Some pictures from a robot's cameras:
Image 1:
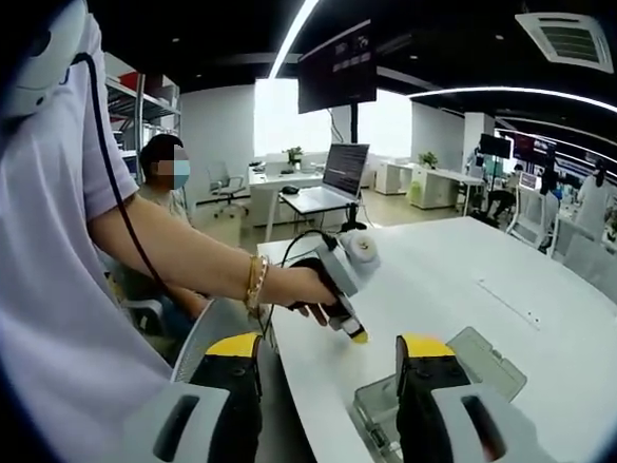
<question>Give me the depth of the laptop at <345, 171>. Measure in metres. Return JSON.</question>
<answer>{"result_m": 0.988}</answer>
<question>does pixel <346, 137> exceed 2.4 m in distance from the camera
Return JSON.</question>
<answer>{"result": true}</answer>
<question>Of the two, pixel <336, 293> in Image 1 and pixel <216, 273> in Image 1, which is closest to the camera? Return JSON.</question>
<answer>{"result": "pixel <216, 273> in Image 1"}</answer>
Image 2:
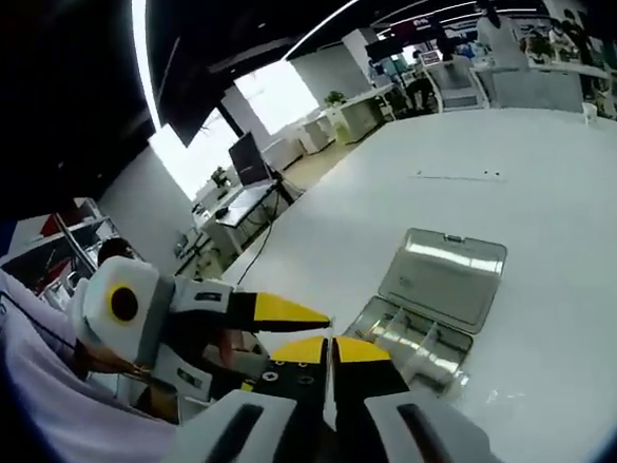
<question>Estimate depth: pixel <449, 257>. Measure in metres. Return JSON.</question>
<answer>{"result_m": 0.256}</answer>
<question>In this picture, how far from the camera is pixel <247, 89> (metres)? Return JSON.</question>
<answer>{"result_m": 4.275}</answer>
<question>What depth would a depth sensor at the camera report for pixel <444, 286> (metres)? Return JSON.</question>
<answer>{"result_m": 0.241}</answer>
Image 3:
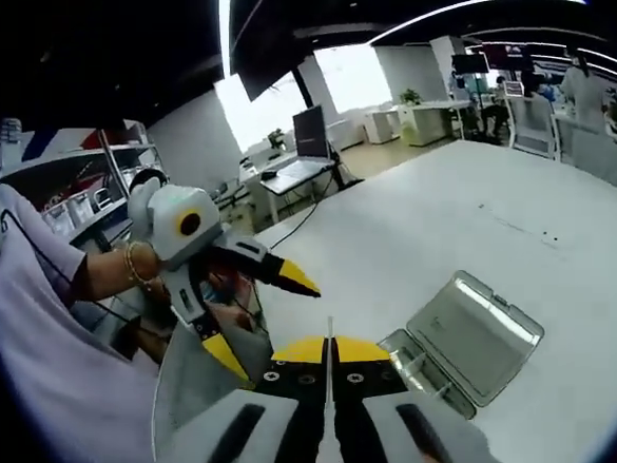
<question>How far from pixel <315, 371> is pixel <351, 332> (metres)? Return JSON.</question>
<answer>{"result_m": 0.300}</answer>
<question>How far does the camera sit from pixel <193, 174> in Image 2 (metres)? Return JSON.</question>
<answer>{"result_m": 4.192}</answer>
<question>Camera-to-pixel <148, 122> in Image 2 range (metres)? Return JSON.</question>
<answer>{"result_m": 3.188}</answer>
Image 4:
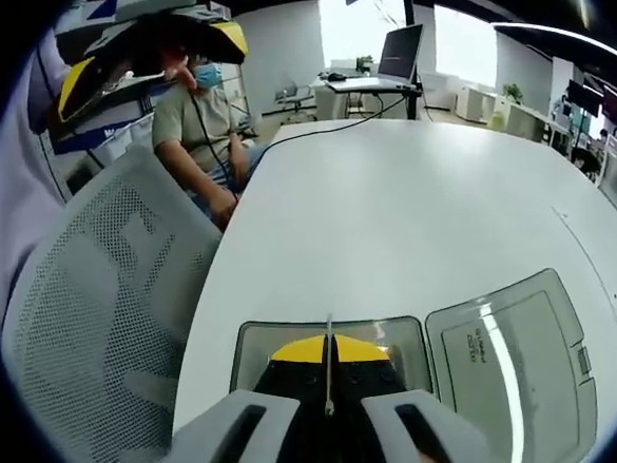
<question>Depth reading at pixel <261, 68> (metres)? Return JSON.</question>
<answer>{"result_m": 3.331}</answer>
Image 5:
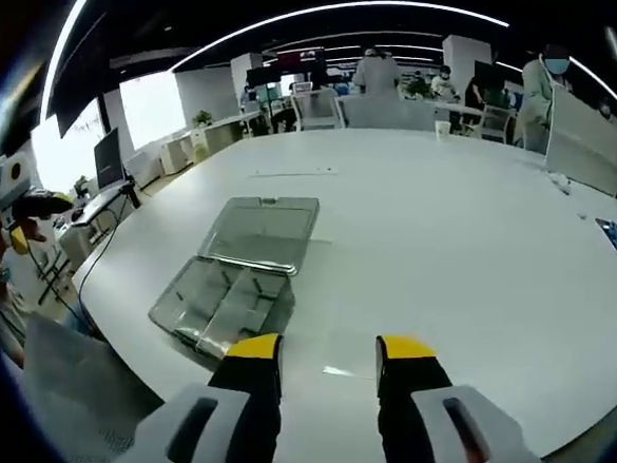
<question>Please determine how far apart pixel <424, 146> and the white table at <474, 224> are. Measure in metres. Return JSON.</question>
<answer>{"result_m": 0.520}</answer>
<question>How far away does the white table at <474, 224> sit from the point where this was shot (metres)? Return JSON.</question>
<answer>{"result_m": 0.318}</answer>
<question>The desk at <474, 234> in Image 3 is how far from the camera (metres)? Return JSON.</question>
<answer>{"result_m": 0.397}</answer>
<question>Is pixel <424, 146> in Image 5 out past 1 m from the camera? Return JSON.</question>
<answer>{"result": false}</answer>
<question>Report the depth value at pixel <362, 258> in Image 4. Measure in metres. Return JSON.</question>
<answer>{"result_m": 0.220}</answer>
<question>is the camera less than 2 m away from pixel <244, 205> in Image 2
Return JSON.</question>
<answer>{"result": true}</answer>
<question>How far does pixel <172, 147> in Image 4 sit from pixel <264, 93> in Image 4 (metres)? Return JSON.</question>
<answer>{"result_m": 3.895}</answer>
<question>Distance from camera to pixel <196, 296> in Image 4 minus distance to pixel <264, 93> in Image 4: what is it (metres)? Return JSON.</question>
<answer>{"result_m": -3.476}</answer>
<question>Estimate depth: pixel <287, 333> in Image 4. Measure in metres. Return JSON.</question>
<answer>{"result_m": 0.131}</answer>
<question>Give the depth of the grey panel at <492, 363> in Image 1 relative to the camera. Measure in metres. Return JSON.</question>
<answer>{"result_m": 0.211}</answer>
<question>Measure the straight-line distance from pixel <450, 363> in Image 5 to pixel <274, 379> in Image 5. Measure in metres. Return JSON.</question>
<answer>{"result_m": 0.193}</answer>
